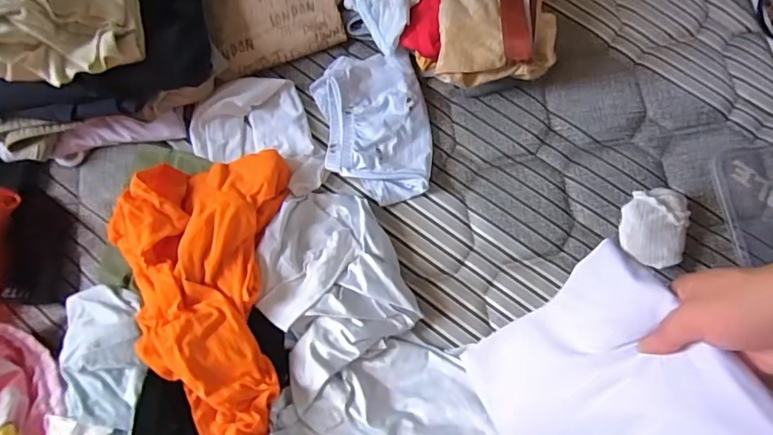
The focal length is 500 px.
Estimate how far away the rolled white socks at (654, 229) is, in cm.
55.8
